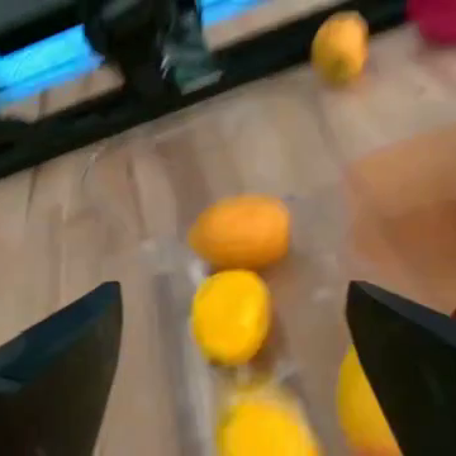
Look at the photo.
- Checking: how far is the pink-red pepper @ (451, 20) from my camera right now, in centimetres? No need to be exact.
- 40 cm.
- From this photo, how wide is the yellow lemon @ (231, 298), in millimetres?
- 52 mm.
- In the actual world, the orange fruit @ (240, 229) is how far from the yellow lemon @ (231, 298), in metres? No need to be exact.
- 0.05 m.
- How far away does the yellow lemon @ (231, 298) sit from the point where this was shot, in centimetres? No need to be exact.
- 27 cm.
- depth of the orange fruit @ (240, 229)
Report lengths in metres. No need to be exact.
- 0.29 m.
